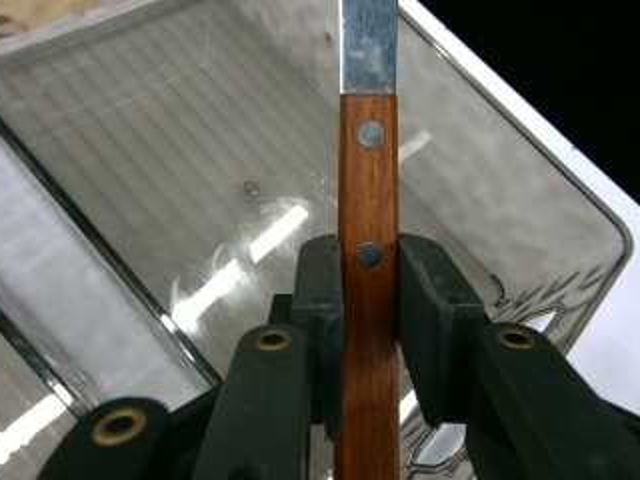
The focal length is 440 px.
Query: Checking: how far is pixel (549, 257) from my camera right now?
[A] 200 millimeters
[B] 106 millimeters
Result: [A]
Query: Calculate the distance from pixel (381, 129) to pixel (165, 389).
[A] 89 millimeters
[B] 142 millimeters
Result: [B]
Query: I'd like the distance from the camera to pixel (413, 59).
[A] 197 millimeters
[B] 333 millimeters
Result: [A]
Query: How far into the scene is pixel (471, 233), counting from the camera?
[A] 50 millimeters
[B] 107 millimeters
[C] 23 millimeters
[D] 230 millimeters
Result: [D]
